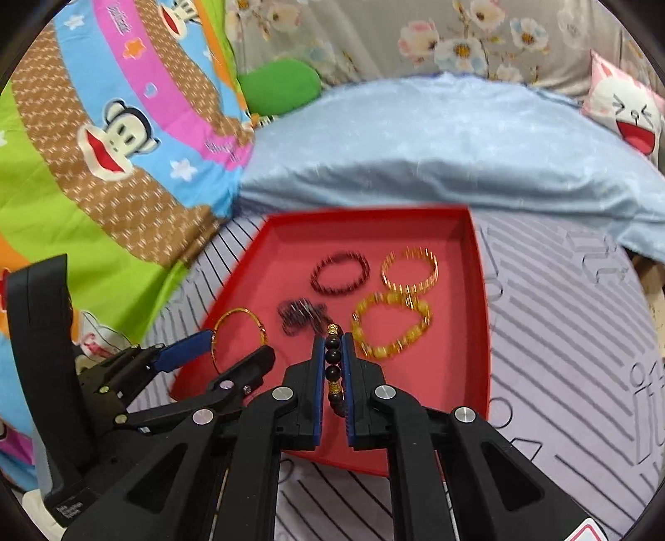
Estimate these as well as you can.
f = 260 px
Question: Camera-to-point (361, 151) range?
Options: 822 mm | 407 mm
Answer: 407 mm

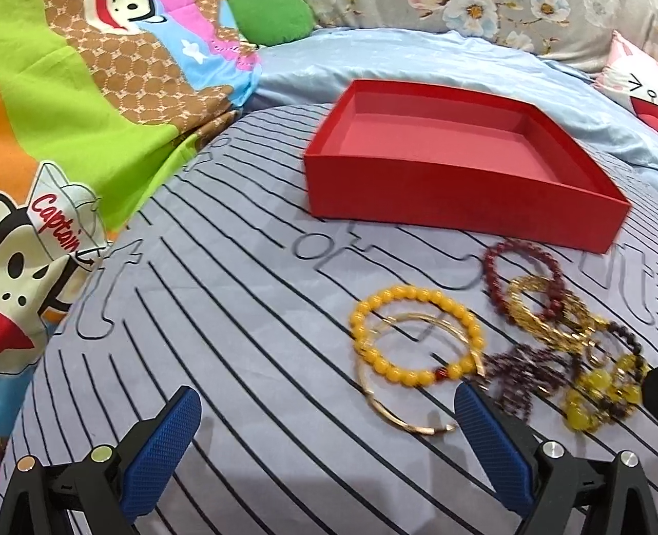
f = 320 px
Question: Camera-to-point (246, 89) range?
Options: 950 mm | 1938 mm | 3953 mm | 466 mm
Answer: 466 mm

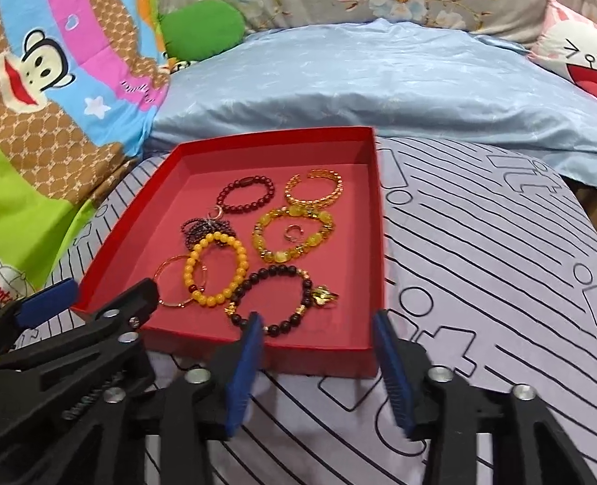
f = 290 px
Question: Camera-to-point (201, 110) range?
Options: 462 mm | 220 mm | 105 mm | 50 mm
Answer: 462 mm

